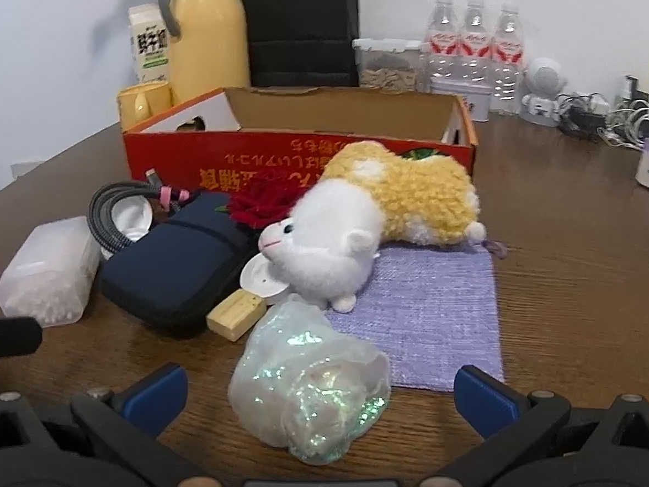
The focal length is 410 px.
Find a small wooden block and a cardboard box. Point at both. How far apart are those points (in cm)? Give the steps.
Small wooden block: pixel (237, 314), depth ≈ 22.8 cm
Cardboard box: pixel (237, 132), depth ≈ 32.9 cm
Difference across the image ≈ 14.4 cm
Depth difference = 32.9 − 22.8 = 10.1 cm
Total distance = √(difference across the image² + depth difference²) = √(14.4² + 10.1²) = 17.6 cm
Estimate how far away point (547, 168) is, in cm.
46.4
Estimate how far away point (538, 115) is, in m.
0.673
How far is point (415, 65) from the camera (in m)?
0.619
